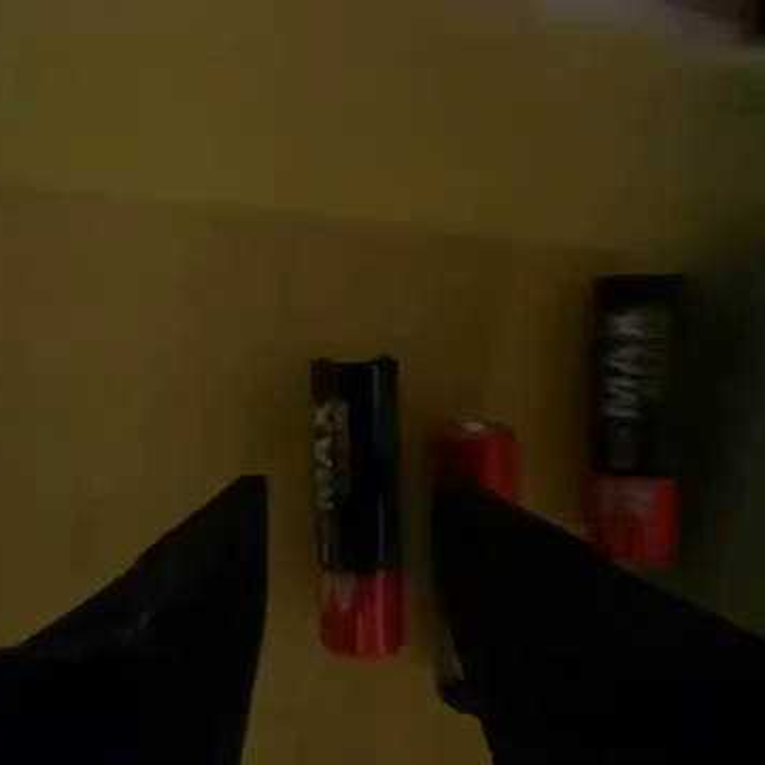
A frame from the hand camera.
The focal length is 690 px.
Query: Going by the picture from the wrist, should the gripper shift up or shift down to point at the small dark cylindrical battery at (640, 300)?
Result: Up.
Query: How far laterally do the gripper fingers have to travel to be aligned with the small dark cylindrical battery at (640, 300)?
Result: Right 5 centimeters.
